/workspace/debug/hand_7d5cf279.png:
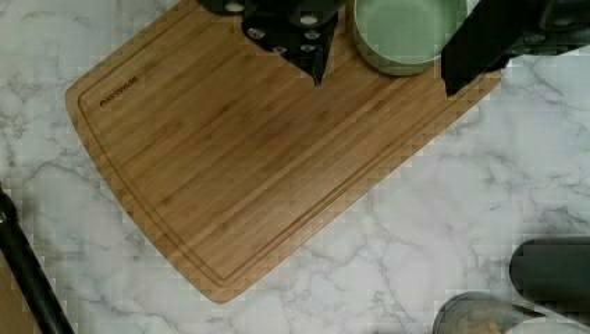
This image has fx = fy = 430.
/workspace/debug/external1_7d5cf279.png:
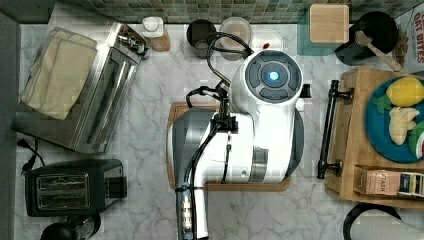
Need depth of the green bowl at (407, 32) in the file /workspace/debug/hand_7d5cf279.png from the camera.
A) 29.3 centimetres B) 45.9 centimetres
B)
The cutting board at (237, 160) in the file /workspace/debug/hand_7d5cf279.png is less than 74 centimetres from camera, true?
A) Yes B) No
A)
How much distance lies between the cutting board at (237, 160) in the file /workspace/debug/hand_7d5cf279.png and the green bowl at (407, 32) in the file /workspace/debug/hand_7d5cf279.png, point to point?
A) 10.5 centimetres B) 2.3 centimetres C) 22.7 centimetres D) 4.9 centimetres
C)
